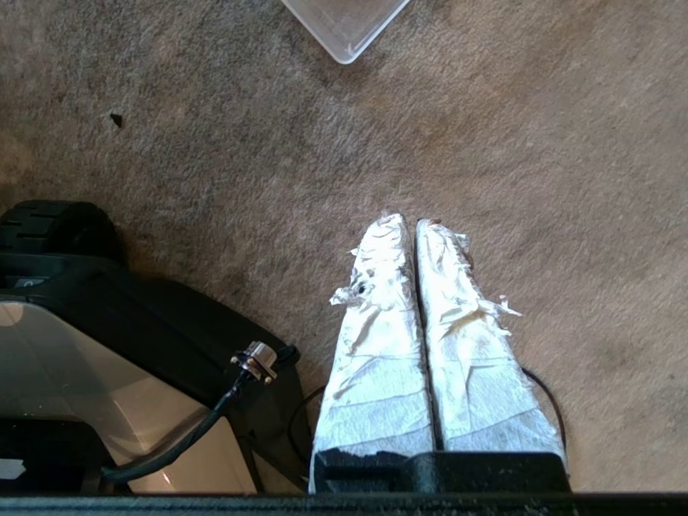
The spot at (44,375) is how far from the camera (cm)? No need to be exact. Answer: 32 cm
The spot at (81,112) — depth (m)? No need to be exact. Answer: 0.50 m
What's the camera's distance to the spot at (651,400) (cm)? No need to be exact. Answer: 59 cm
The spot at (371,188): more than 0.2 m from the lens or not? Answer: Yes
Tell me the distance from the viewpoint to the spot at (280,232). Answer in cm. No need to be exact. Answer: 53 cm
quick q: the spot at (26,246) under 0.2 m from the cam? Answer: No
